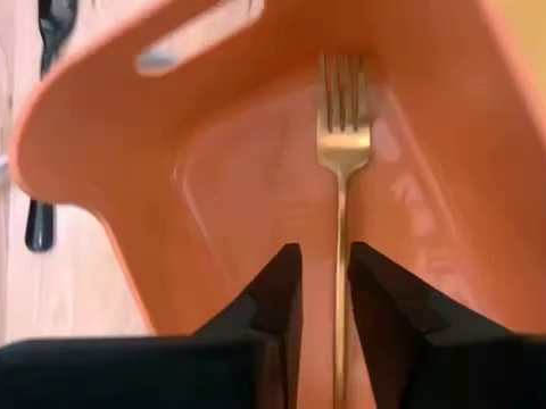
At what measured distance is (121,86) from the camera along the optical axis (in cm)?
13.1

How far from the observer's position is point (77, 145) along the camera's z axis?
0.430 feet

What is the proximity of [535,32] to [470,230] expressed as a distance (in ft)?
0.28

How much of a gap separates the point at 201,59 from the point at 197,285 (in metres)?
0.10

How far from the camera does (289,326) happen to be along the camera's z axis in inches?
2.55

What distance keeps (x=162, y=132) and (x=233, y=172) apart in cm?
3.8

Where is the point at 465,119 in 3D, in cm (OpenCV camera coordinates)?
(7.1, -3.1, 13.2)

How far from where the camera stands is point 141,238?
156 mm

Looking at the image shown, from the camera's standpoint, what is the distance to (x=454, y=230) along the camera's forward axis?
159 mm

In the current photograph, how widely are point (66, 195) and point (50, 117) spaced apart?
2.7cm

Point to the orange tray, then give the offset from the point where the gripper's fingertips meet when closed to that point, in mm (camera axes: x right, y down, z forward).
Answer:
(127, 170), offset (-75, -33, 48)

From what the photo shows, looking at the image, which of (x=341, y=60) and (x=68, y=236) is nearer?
(x=341, y=60)

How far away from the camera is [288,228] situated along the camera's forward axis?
0.18 m

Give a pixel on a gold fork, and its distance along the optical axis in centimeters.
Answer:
[341, 147], 15.9 centimeters

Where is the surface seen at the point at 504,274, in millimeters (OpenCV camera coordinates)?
(96, 29, 148)

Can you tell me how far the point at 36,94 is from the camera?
112mm

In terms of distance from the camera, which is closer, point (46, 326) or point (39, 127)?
point (39, 127)

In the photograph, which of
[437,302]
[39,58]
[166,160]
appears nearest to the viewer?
[437,302]

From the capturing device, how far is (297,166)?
0.17 metres
